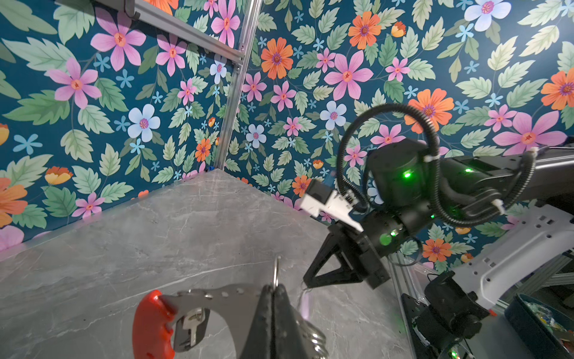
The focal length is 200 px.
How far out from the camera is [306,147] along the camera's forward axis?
0.752 m

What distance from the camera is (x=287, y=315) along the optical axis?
0.238 feet

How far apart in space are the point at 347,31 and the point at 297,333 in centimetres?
75.4

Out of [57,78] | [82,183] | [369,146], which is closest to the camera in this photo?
[57,78]

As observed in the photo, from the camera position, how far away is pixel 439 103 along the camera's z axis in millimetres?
580

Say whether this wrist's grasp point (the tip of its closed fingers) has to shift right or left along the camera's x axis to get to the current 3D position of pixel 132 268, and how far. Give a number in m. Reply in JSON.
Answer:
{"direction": "left", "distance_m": 0.262}

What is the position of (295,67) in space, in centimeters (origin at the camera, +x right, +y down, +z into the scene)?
(7.0, -36.6, 68.7)

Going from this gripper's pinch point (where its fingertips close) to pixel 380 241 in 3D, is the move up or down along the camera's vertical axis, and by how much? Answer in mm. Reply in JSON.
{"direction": "down", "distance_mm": 24}

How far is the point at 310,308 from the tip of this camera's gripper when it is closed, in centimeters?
39.1

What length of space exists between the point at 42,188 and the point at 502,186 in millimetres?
700

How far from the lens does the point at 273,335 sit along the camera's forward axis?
0.066 metres

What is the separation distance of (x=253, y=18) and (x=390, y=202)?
2.353 ft

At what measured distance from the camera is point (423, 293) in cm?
58.1

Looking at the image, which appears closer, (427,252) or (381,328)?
(381,328)

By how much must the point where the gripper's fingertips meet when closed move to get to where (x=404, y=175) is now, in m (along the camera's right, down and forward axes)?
(0.155, -0.058, 0.145)

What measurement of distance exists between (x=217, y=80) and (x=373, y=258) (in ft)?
2.200

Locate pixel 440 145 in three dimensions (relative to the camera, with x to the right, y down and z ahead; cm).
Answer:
(50.2, -10.3, 60.6)

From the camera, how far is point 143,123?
1.614 ft

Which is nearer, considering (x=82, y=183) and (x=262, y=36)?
(x=82, y=183)

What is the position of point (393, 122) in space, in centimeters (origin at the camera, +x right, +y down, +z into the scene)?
(37.5, -17.6, 63.3)

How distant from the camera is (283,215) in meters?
0.695

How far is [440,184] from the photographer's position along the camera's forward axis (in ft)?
0.825

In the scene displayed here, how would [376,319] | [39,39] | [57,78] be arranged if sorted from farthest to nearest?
[376,319], [57,78], [39,39]

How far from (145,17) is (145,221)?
0.391 metres

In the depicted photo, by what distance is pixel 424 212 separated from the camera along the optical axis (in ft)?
0.871

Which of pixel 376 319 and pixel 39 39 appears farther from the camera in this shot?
pixel 376 319

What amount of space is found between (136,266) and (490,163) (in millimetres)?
588
